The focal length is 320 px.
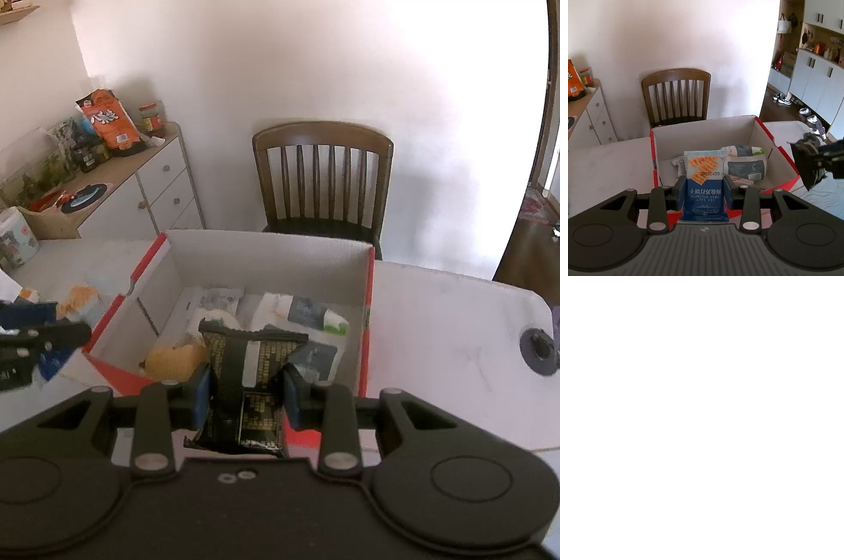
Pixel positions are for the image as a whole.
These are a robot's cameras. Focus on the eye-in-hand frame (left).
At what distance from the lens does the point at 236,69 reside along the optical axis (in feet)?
2.828

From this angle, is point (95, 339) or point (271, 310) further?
point (271, 310)

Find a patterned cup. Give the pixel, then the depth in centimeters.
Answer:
(15, 241), 55.8 centimeters

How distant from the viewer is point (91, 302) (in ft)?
0.625

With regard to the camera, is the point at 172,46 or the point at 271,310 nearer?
the point at 271,310

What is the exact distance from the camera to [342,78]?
0.833m

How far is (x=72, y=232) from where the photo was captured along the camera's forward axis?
63.9 cm

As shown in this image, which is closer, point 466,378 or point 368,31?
point 466,378

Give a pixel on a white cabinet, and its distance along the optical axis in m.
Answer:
(152, 190), 0.937 m

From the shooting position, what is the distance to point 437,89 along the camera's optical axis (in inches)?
30.29

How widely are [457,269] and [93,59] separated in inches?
66.61

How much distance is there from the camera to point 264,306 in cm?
36.8

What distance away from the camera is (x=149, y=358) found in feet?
1.143

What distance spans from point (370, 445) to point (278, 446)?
218mm

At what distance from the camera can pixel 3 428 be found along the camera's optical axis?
30.5 centimetres

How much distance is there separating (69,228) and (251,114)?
68.4 centimetres

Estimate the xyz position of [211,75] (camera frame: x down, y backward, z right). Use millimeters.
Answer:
(-682, -889, -209)

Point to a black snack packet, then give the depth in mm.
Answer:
[251, 366], 126 mm

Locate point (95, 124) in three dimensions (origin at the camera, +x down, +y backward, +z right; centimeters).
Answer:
(-53.1, -84.9, -59.7)

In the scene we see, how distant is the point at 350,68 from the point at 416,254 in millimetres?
759
